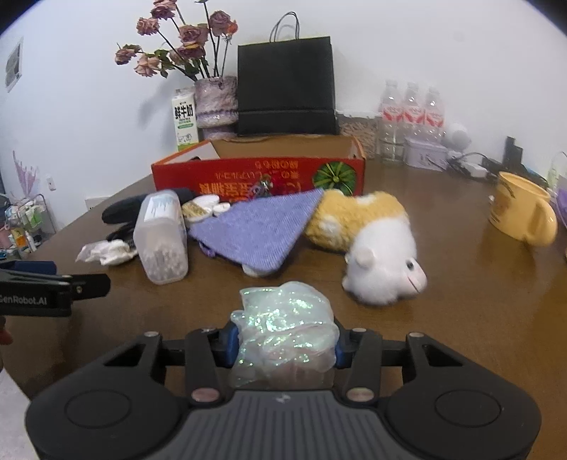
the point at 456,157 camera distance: 22.9 inches
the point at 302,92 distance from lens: 22.2 inches
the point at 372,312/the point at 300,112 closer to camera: the point at 372,312
